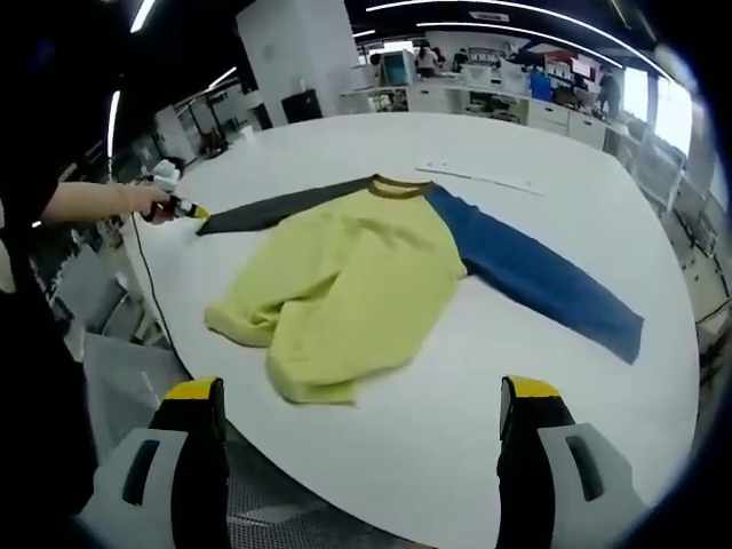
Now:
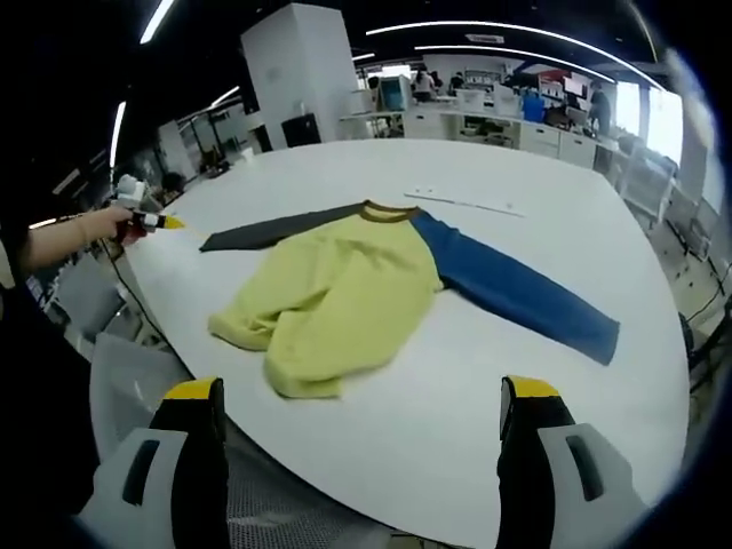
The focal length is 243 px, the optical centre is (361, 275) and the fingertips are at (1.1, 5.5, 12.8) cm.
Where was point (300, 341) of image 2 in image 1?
[306, 336]
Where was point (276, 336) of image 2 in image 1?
[279, 331]
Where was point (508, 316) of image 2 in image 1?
[535, 306]
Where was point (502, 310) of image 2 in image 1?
[529, 300]
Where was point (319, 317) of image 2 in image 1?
[327, 307]
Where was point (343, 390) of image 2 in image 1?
[358, 394]
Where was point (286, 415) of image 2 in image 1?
[292, 421]
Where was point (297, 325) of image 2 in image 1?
[303, 317]
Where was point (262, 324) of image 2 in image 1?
[264, 317]
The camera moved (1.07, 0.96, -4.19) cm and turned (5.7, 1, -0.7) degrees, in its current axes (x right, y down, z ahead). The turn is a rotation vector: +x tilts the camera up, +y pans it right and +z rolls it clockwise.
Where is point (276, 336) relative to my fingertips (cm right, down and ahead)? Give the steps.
Match in image 1: (279, 331)
Lens distortion: too large to triangulate
Estimated depth ≈ 29.6 cm
Right of the camera ≈ -11.1 cm
Down from the camera ≈ 8.0 cm
From the fingertips = (right, down, depth) − fingertips = (-11.1, 8.0, 29.6) − (1.1, 5.5, 12.8) = (-12.2, 2.5, 16.8) cm
Between the fingers? no
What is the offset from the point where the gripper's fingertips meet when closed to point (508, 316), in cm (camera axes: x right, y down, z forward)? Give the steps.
Match in image 1: (535, 306)
Lens distortion: too large to triangulate
Estimated depth ≈ 27.6 cm
Right of the camera ≈ 19.5 cm
Down from the camera ≈ 5.4 cm
From the fingertips = (right, down, depth) − fingertips = (19.5, 5.4, 27.6) − (1.1, 5.5, 12.8) = (18.4, -0.1, 14.8) cm
Between the fingers? no
